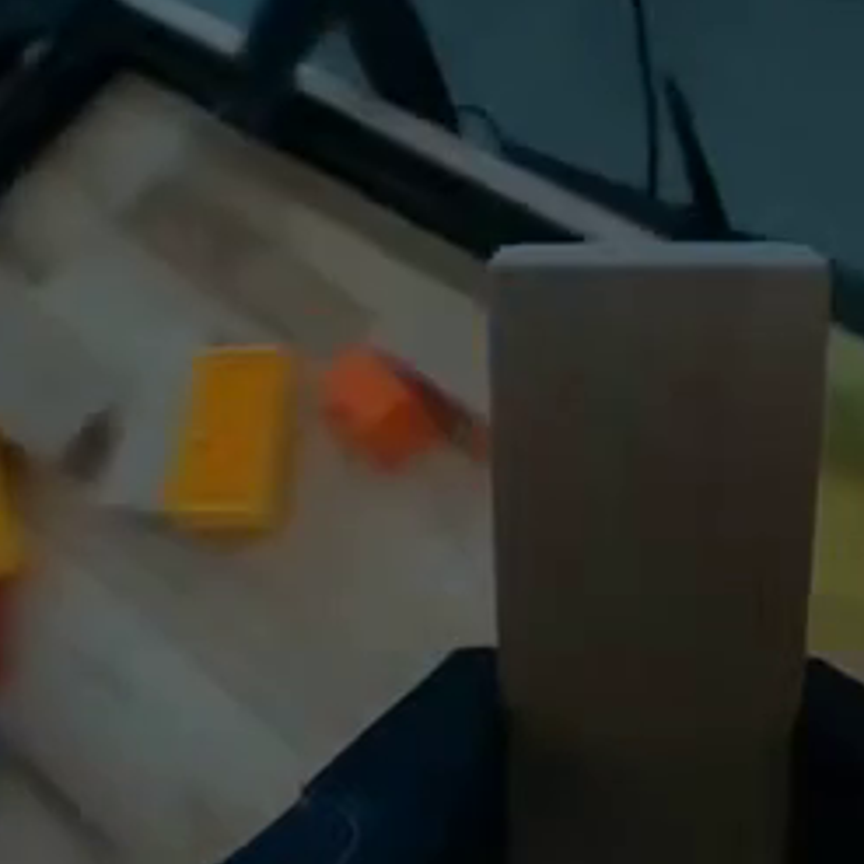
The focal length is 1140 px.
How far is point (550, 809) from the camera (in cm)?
9.7
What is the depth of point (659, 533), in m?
0.091
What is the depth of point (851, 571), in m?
0.354
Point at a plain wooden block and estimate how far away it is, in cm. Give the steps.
Pixel: (655, 337)
Edges: (501, 661), (802, 661)
Span in the image = 802 - 501 = 301 px
Physical span ≈ 2.5 cm
Depth = focal length × physical span / span in the image = 1140 × 2.5 / 301 = 9.5 cm
